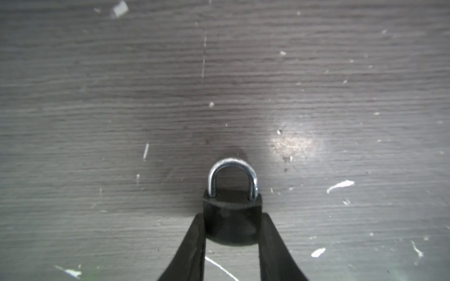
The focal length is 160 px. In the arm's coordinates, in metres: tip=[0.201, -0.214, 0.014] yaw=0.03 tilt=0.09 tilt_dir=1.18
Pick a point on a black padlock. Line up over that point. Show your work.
Black padlock: pixel (232, 208)
Spot straight below the gripper: (229, 225)
Gap right in the picture ~ 0.002 m
Gap up in the picture ~ 0.019 m
Picture right, in the arm's axes = (cos(yaw), sin(yaw)) = (cos(0.03), sin(0.03)) = (1.000, 0.030)
Picture up, in the arm's axes = (-sin(yaw), cos(yaw)) = (-0.030, 1.000)
Move = gap right * picture right + gap up * picture up = 0.002 * (1.000, 0.030) + 0.019 * (-0.030, 1.000) = (0.001, 0.019) m
New position = tip + move = (0.201, -0.214) + (0.001, 0.019) = (0.202, -0.195) m
Distance to move = sqrt(0.001**2 + 0.019**2) = 0.019 m
Already lined up (within 0.02 m)? 0.019 < 0.02, so yes
